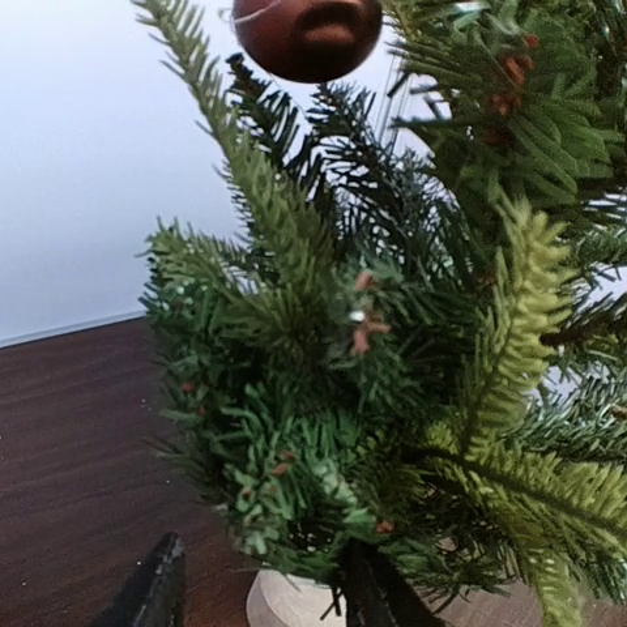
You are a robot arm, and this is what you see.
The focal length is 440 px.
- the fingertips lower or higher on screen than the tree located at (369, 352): lower
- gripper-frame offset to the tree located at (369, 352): right 0.021 m; up 0.044 m; forward 0.018 m
